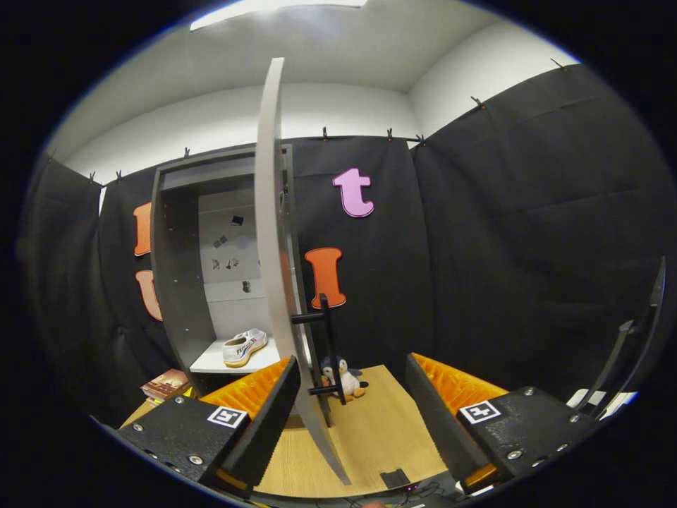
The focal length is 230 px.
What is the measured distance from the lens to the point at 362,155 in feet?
3.542

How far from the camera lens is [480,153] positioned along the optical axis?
749mm

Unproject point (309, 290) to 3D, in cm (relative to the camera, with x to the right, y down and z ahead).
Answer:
(-13.1, 18.3, 100.7)

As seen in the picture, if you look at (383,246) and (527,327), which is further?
(383,246)

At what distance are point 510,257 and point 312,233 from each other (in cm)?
83.1

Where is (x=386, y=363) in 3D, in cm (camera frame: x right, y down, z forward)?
(23.5, 62.9, 101.8)

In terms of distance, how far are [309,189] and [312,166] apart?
0.145 metres

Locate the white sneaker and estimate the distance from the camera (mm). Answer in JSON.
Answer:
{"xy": [246, 346], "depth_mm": 556}

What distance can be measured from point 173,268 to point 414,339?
42.36 inches

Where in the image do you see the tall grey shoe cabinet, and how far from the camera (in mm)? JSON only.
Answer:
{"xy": [174, 283], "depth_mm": 520}

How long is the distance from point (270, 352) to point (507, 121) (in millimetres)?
1276

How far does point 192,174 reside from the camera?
484 millimetres

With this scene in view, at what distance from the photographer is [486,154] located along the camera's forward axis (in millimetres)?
724

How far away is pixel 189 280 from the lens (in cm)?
62.2

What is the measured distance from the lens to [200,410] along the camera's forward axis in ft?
0.203

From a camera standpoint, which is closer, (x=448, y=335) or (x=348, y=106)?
(x=448, y=335)

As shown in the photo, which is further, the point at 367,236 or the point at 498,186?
the point at 367,236

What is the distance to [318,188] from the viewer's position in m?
1.037

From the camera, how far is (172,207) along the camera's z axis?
1.728 feet
